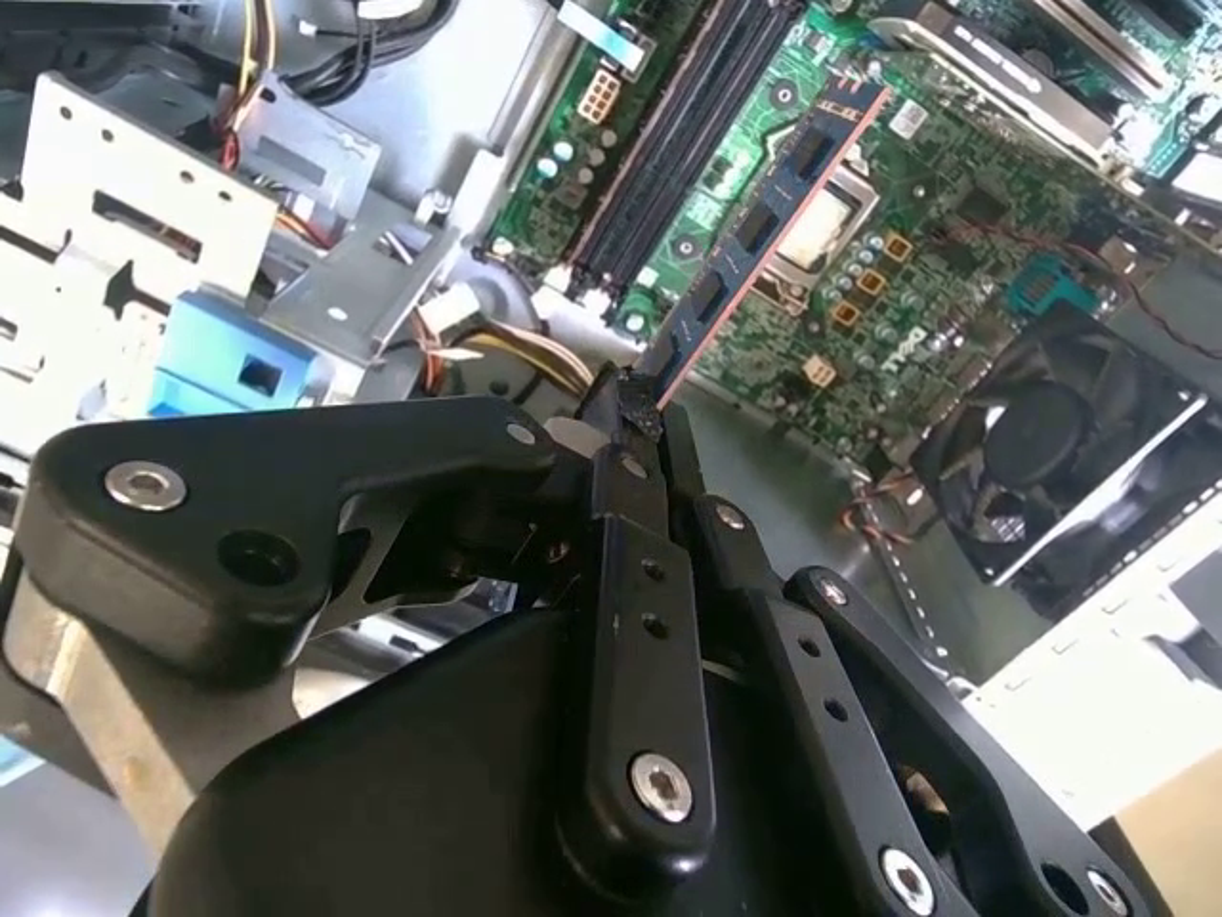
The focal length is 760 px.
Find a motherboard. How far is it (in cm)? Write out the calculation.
Pixel: (995, 201)
Edges: (491, 234), (1192, 234)
Apparent size = 1192 - 491 = 701 px
Physical size ≈ 28.3 cm
Distance = focal length × physical size / apparent size = 760 × 28.3 / 701 = 30.7 cm
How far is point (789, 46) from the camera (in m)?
0.307
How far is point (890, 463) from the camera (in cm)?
38.2
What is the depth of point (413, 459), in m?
0.091
